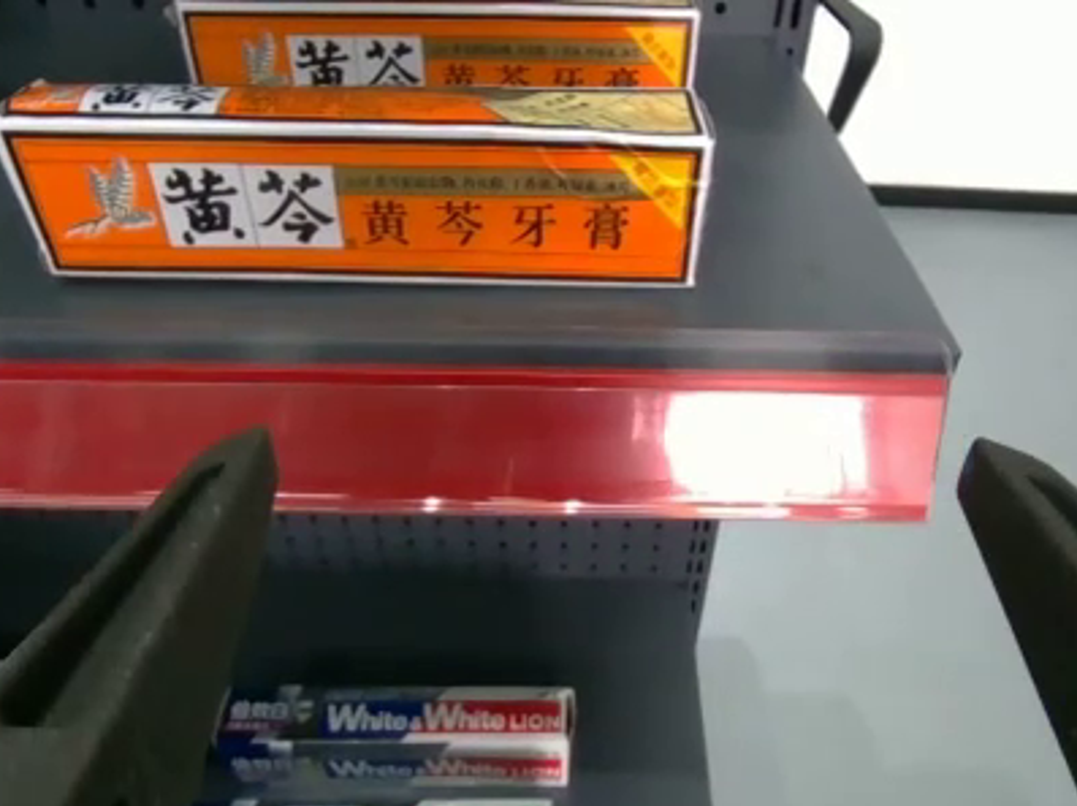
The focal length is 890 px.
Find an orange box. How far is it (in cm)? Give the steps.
Pixel: (183, 180)
Edge pixels: (11, 180), (705, 188)
Span in pixels = sqrt((705 - 11)^2 + (188 - 180)^2) = 694 px
True span: about 19.1 cm
Depth = focal length * true span / span in pixels = 890 * 19.1 / 694 = 24.5 cm
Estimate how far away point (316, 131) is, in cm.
23.5
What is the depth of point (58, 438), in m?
0.252
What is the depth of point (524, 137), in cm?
23.7
